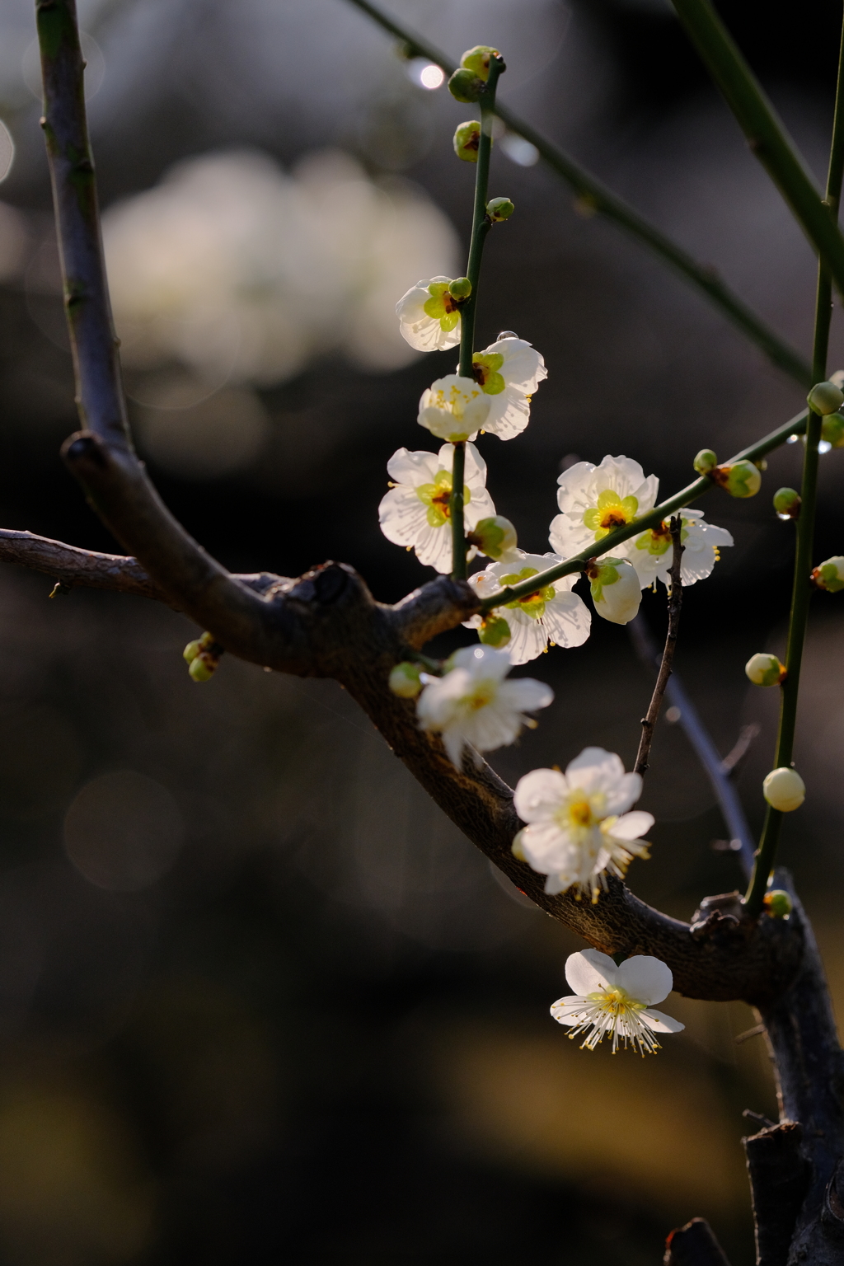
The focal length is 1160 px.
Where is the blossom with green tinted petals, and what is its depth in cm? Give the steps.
Position in the image: (616, 1001)
Edges: (558, 999), (683, 1025)
Apparent size = √((683 − 558)² + (1025 − 999)²) = 128 px
Actual size ≈ 2.5 cm
Depth = focal length × actual size ÷ apparent size = 1160 × 2.5 ÷ 128 = 22.7 cm
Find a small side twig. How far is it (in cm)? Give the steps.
Position in the image: (667, 651)
Edges: (642, 772), (680, 517)
Apparent size = √((680 − 642)² + (772 − 517)²) = 258 px
Actual size ≈ 4.8 cm
Depth = focal length × actual size ÷ apparent size = 1160 × 4.8 ÷ 258 = 21.6 cm
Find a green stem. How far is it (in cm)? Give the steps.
Position in the image: (472, 308)
Edges: (453, 574), (495, 57)
Apparent size = √((495 − 453)² + (574 − 57)²) = 519 px
Actual size ≈ 9.3 cm
Depth = focal length × actual size ÷ apparent size = 1160 × 9.3 ÷ 519 = 20.8 cm
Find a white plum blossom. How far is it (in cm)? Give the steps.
Position in the image: (581, 822)
Edges: (550, 893), (611, 752)
Apparent size = √((611 − 550)² + (893 − 752)²) = 154 px
Actual size ≈ 2.4 cm
Depth = focal length × actual size ÷ apparent size = 1160 × 2.4 ÷ 154 = 18.1 cm
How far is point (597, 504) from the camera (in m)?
0.238
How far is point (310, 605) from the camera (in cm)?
19.0
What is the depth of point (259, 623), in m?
0.182
